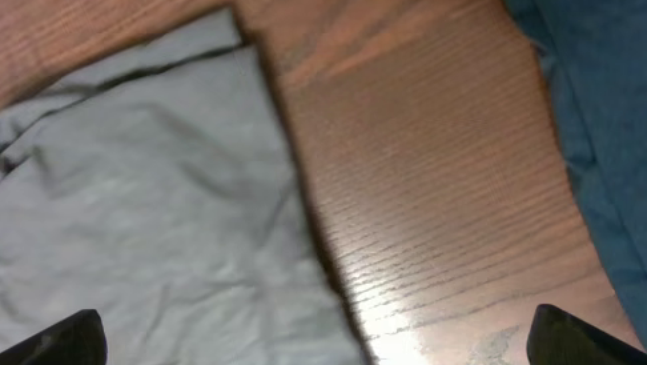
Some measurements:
> depth from camera for pixel 290,133
Give it in cm. Answer in JSON.
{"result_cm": 26.2}
> Find the distance between pixel 132,105 and the camera. Give it in cm. Answer in JSON.
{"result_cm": 27.3}
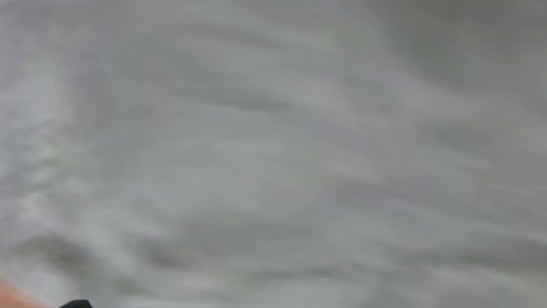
> depth from camera for pixel 217,199
Give it in cm. Answer in JSON.
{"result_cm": 25.2}
> Find the distance between pixel 241,249 and the camera. Give it in cm. Answer in JSON.
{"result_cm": 25.0}
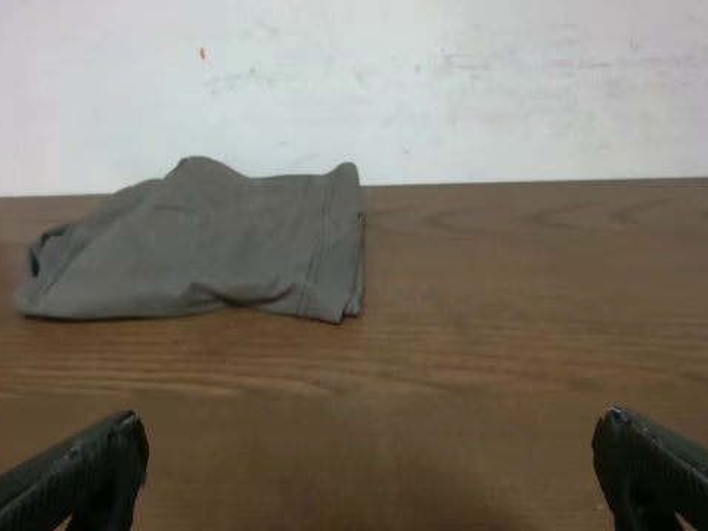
> depth from camera for pixel 403,73
Give it in cm. Answer in JSON.
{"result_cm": 53.4}
> Find the distance between pixel 655,457 and the camera. Give it in cm. Answer in JSON.
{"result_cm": 7.3}
